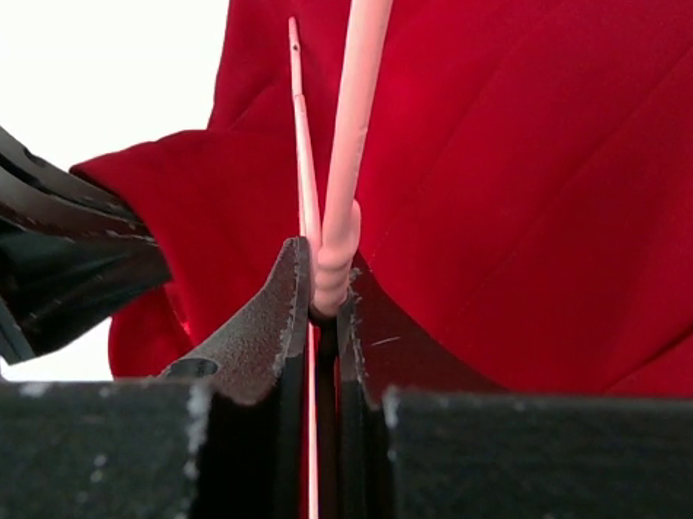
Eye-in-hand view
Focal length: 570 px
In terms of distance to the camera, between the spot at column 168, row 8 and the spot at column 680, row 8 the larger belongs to the spot at column 168, row 8.
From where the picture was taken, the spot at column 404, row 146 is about 28.6 cm away.
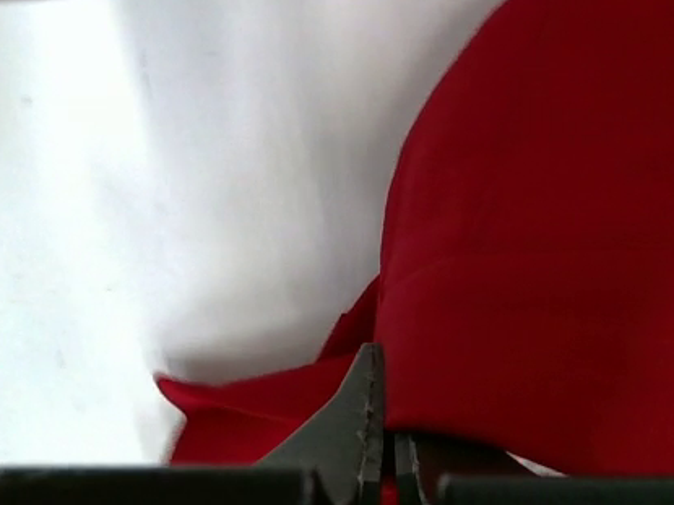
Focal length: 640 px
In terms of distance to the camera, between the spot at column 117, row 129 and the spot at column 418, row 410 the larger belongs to the spot at column 117, row 129.
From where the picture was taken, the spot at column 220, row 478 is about 3.5 cm away.
